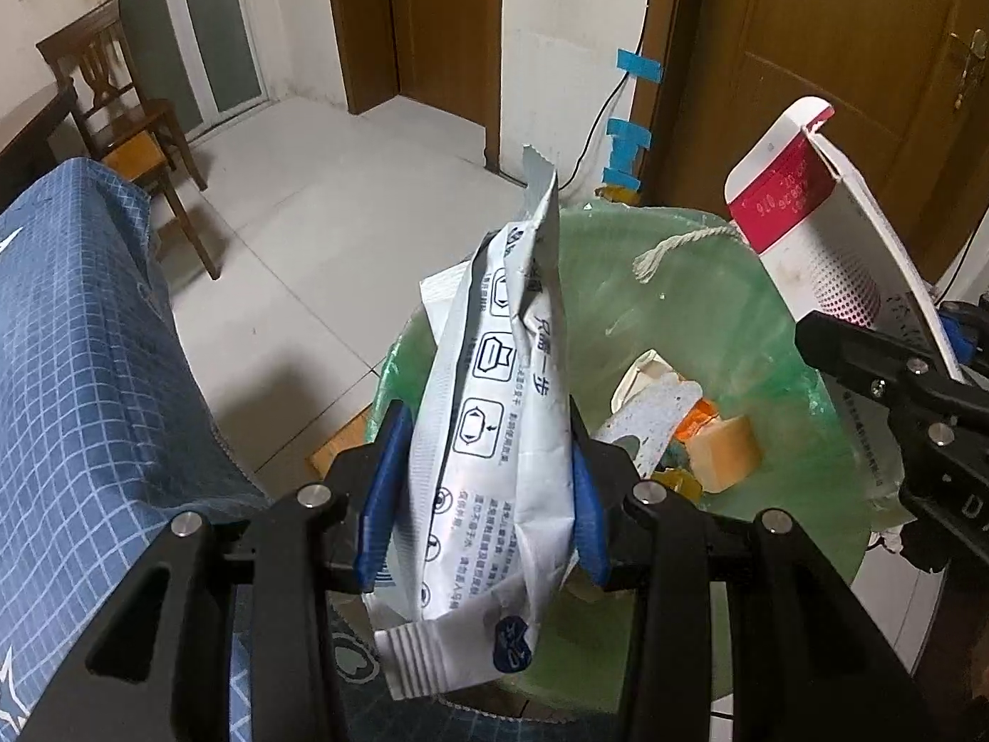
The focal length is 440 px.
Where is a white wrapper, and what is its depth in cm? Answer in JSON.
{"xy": [479, 554], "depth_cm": 8.2}
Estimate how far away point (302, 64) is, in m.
1.936
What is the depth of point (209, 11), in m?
1.496
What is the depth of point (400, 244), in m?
1.364
